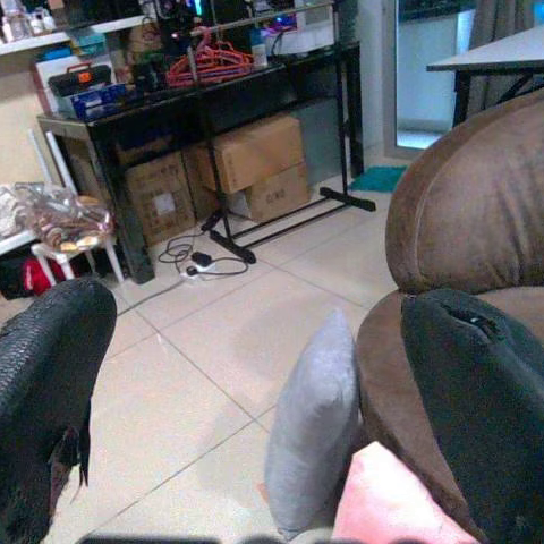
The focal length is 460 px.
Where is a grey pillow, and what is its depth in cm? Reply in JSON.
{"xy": [317, 410], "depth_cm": 77.7}
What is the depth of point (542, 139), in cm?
83.0
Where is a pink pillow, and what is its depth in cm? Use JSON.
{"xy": [388, 507], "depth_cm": 63.6}
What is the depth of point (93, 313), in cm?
8.7
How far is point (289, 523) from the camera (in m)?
0.934
